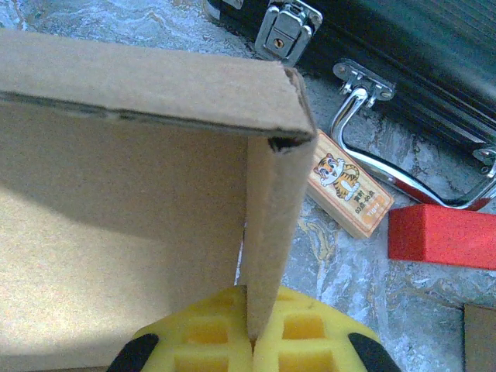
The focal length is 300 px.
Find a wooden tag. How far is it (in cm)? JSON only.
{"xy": [346, 193], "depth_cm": 16.3}
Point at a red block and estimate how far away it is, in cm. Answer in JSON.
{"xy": [436, 234], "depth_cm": 15.2}
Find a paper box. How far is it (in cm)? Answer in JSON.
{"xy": [142, 155], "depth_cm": 8.4}
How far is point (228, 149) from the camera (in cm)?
8.4
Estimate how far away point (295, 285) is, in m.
0.16
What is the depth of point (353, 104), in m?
0.16
